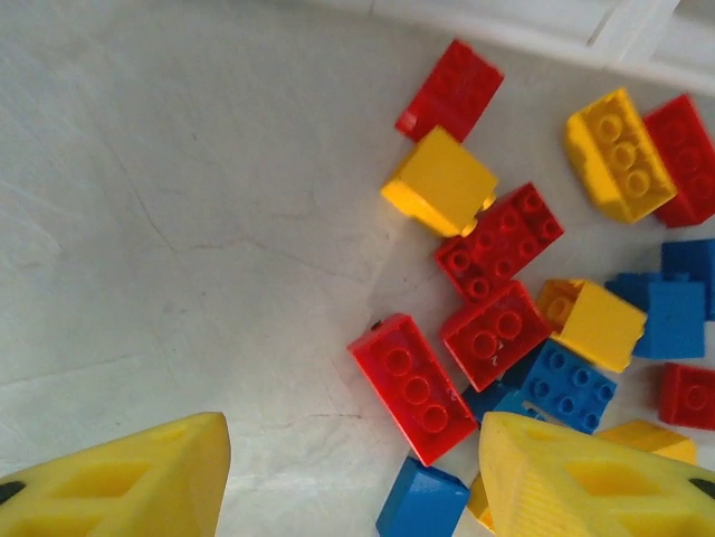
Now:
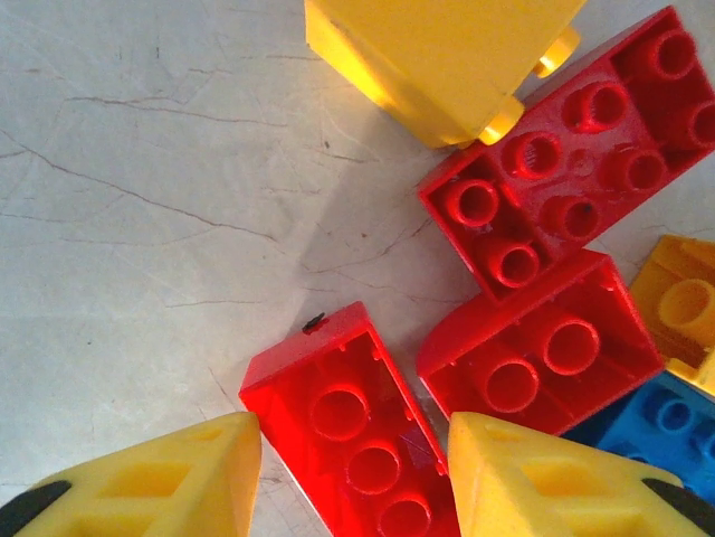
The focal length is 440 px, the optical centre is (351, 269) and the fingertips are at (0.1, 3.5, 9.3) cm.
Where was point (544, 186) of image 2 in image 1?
[487, 254]
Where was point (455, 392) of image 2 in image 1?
[457, 348]
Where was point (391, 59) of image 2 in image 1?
[423, 198]
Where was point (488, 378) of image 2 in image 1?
[473, 341]
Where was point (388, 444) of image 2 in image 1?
[423, 377]
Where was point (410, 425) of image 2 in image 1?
[434, 368]
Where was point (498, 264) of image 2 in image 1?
[471, 288]
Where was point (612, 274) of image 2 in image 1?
[520, 290]
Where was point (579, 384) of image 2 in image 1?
[514, 343]
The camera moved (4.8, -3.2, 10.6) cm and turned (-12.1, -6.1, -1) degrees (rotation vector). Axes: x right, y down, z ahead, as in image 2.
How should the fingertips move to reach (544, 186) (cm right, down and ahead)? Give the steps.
Match in image 1: (487, 254)
Lens distortion: small, but the shift is too small to rely on once the turn is undone
Depth ≈ 9.1 cm
Right of the camera = (x - centre x) * depth / focal length = (544 - 351) * 9.1 / 440 = 4.0 cm
Down from the camera = (y - centre y) * depth / focal length = (186 - 269) * 9.1 / 440 = -1.7 cm
From the fingertips = (right, down, depth) - fingertips = (4.0, -1.7, 9.1) - (0.1, 3.5, 9.3) = (3.9, -5.2, -0.2) cm
If I closed now, would that point be between the fingertips? no
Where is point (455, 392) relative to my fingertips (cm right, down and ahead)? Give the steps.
Match in image 1: (457, 348)
Lens distortion: small
Corrected for the turn = (457, 348) rotated by (12.1, 6.1, 1) degrees = (505, 257)
Disparity in y = 257 - 392 = -135 px
Pixels from centre = 257 - 269 = -12 px
Depth = (focal length * move down - pixels from centre * move ahead) / disparity = (440 * (-3.2) - (-12) * 10.6) / (-135) = (-1408 - (-127.2)) / (-135) = -1280.8 / (-135) = 9.5 cm
Right of the camera = (x - centre x) * depth / focal length = (455 - 351) * 9.5 / 440 = 2.2 cm
Down from the camera = (y - centre y) * depth / focal length = (392 - 269) * 9.5 / 440 = 2.7 cm
From the fingertips = (right, down, depth) - fingertips = (2.2, 2.7, 9.5) - (0.1, 3.5, 9.3) = (2.1, -0.8, 0.2) cm
If I closed now, would that point be between the fingertips? maybe
